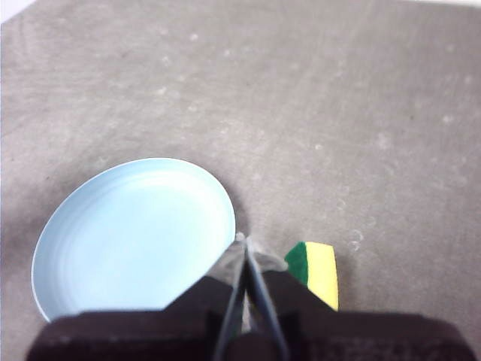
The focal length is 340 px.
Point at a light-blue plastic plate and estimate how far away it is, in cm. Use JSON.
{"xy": [140, 231], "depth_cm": 35.5}
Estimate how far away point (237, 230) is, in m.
0.352
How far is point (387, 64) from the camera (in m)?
0.481
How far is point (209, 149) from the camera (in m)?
0.423
